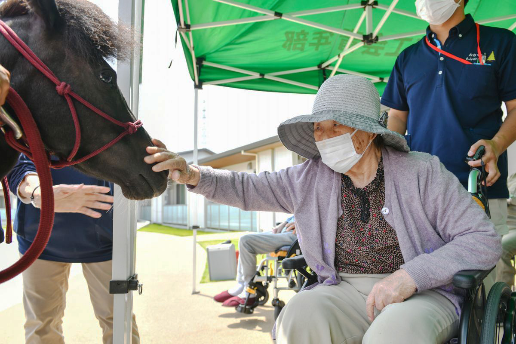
which one is more distant the white face mask @ column 339, row 152 or the red lanyard the red lanyard
Please determine how far apart the slipper @ column 237, row 302 and the red lanyard @ column 456, row 57 are. Give it in m. Roughly is fine. ~2.0 m
How far from the camera would you say the slipper @ column 237, row 302 is? Give it in m. Roughly is fine. ~2.9 m
Determine whether the gray straw sun hat is positioned at a distance of less than 2 m from the camera. yes
Say which is nearer to the lens: the surface at column 437, row 181 or the surface at column 69, row 71. the surface at column 69, row 71
please estimate depth for the surface at column 92, row 235
Give it in m. Roughly is fine. ~1.5 m
Please give distance of the surface at column 220, row 193 from the gray straw sun hat @ column 342, row 110. Give it in m. Roughly is fine. ~0.4 m
Looking at this photo, what's the depth of the surface at column 220, row 193? Give it in m. Roughly is fine. ~1.3 m
